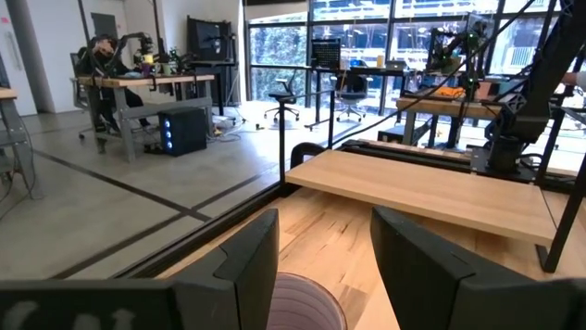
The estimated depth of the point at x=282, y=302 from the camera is 21 cm.
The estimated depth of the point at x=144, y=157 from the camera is 323 cm.
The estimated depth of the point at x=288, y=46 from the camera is 461 cm.
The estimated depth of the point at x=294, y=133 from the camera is 411 cm.
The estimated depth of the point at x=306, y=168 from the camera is 58 cm.
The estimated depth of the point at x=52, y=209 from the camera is 214 cm.
